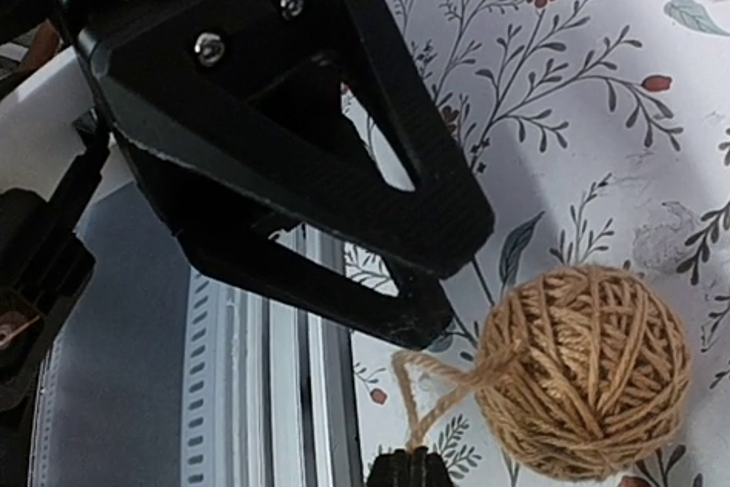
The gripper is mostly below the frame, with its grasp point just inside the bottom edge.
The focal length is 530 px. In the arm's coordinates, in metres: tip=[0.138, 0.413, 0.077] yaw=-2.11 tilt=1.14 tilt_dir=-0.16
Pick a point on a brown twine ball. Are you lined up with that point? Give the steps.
Brown twine ball: at (579, 378)
Where the gripper would land if it went straight down: (555, 475)
Offset right in the image ≈ 0.029 m
Offset up in the image ≈ 0.018 m
Image right, in the arm's axes = (cos(yaw), sin(yaw)) = (cos(-2.11), sin(-2.11)) = (-0.513, -0.858)
Image up, in the arm's axes = (-sin(yaw), cos(yaw)) = (0.858, -0.513)
Move = offset right × image right + offset up × image up = 0.029 × (-0.513, -0.858) + 0.018 × (0.858, -0.513) = (0.001, -0.034) m
Target = tip + move = (0.138, 0.413) + (0.001, -0.034) = (0.139, 0.379) m
Length of the move = √(0.001² + (-0.034)²) = 0.034 m
Lined up (within 0.02 m)? 0.034 ≥ 0.02, so no
